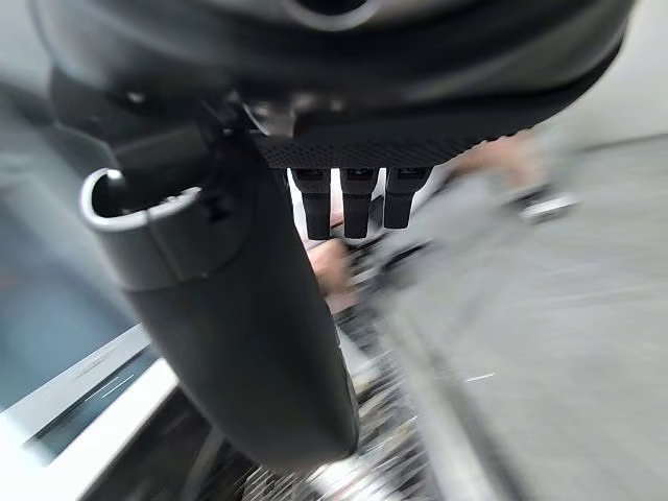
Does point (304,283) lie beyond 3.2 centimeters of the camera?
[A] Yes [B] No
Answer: A
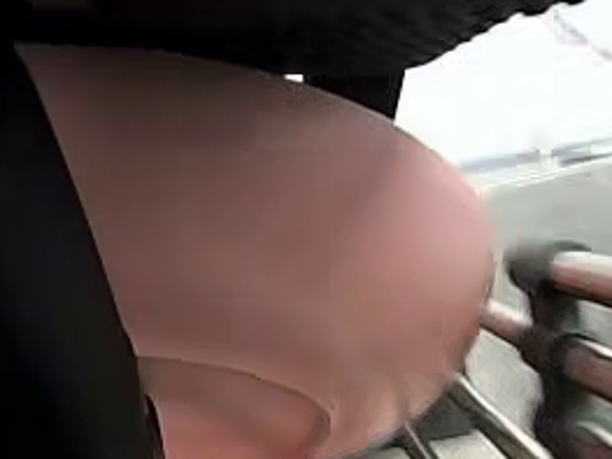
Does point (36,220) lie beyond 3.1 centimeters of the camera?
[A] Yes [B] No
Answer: A
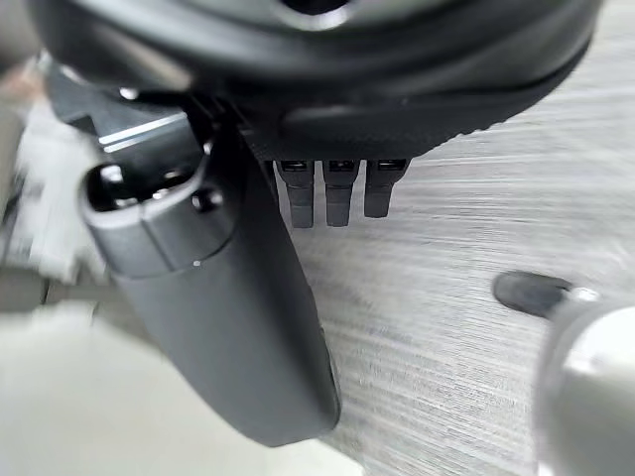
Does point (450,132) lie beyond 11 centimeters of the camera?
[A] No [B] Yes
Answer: A
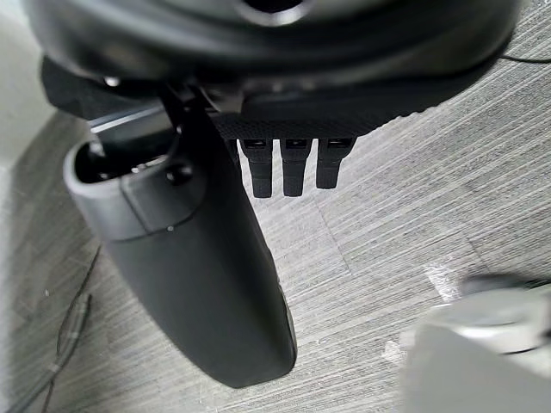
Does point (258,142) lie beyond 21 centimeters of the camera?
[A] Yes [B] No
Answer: B
